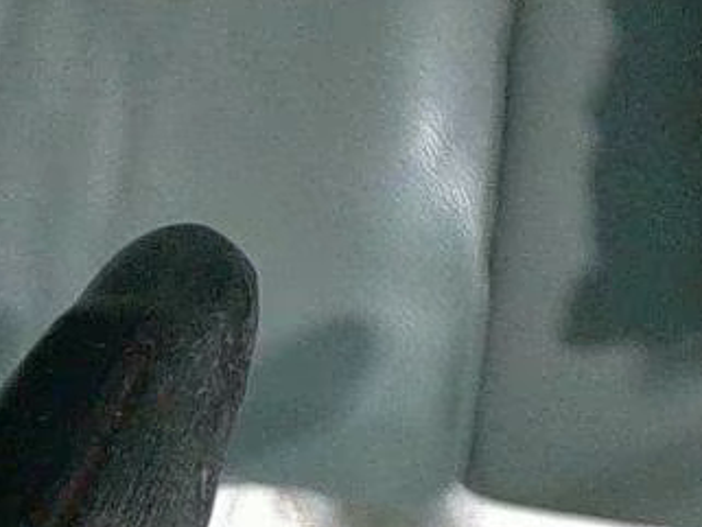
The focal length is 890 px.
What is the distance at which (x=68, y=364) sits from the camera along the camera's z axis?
0.252 ft

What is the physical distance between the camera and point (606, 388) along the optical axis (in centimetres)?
21.8

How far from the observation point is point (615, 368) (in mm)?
216

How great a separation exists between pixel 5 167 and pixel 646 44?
0.533 feet

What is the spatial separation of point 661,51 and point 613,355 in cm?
7.8

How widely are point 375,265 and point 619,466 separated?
0.266ft

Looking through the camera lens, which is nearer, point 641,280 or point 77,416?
point 77,416

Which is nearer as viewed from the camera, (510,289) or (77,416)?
(77,416)

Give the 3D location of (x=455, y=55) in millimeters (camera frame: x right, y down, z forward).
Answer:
(27, -52, 222)

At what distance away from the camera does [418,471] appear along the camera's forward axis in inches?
9.24

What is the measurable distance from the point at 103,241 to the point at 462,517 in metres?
0.500

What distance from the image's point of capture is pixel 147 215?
0.226 meters

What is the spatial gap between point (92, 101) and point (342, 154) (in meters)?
0.064

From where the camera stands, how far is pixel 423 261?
21.8cm

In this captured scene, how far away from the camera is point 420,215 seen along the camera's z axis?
218 millimetres

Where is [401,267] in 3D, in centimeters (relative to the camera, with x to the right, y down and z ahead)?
(1.3, 0.1, 21.9)

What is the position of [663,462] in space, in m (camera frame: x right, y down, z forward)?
(0.079, 0.051, 0.221)

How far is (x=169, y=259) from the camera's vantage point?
9.7cm

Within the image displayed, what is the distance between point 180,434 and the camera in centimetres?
8.2

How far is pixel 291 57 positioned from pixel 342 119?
21mm

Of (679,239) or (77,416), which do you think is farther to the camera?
(679,239)
